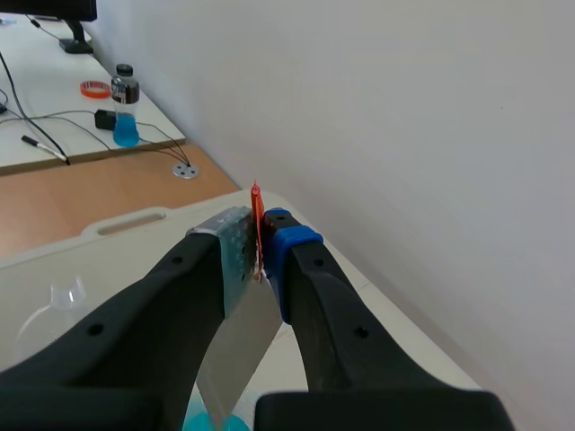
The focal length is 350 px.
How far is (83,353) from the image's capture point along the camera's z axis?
2.25 inches

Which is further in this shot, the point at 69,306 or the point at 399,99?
the point at 399,99

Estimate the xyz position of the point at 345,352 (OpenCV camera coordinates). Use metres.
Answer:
(0.009, 0.024, 0.060)

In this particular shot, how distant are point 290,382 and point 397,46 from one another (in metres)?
0.53

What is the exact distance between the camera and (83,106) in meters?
1.07

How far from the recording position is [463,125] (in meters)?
0.53

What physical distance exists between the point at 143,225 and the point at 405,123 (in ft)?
1.50

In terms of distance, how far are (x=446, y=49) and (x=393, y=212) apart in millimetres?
287

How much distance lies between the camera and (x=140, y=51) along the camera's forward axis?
1.19 m

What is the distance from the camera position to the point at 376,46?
0.59m

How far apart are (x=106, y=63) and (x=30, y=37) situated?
10.42 inches

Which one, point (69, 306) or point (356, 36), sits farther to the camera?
point (356, 36)

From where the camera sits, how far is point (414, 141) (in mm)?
597

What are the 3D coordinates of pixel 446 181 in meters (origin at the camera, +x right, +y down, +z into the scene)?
(0.254, -0.052, 0.578)

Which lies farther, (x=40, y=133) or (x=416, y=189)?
(x=40, y=133)

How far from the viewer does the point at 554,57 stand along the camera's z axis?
17.09 inches

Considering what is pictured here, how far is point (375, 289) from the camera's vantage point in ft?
1.88

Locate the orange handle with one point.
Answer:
(256, 203)
